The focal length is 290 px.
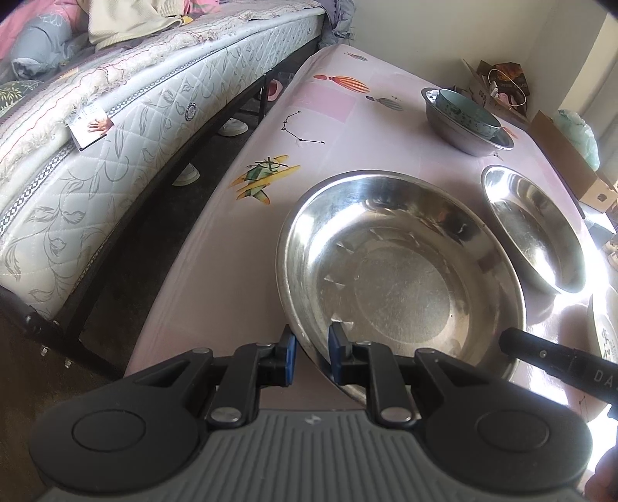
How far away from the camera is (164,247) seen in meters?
0.70

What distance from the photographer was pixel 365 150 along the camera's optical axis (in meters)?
0.31

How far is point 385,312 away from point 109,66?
454mm

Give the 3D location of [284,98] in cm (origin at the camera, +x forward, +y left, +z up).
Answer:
(36.7, 4.0, 23.9)

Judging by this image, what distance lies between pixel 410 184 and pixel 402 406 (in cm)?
19.2

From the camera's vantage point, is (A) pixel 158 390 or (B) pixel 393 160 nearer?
(A) pixel 158 390

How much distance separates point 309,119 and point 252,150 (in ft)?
0.29

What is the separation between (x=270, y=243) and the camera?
0.700 ft

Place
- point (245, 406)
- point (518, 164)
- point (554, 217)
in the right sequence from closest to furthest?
point (245, 406) → point (554, 217) → point (518, 164)

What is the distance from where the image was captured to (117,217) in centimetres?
42.7

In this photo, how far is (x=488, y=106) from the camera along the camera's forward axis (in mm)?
1250

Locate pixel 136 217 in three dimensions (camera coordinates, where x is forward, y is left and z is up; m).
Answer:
(0.461, 0.325, 0.085)

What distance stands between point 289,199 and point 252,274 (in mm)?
78

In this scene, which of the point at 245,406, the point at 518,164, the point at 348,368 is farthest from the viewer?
the point at 518,164

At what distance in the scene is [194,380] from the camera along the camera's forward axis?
73 millimetres

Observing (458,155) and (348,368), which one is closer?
(348,368)

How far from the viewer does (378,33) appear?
1.38 m

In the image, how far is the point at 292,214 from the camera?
18.0cm

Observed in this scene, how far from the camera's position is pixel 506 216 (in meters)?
0.30

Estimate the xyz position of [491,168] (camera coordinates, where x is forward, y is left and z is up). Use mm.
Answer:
(294, -224, 118)

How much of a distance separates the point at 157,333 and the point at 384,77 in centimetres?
59.9

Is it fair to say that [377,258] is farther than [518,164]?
No

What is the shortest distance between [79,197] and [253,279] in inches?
13.34
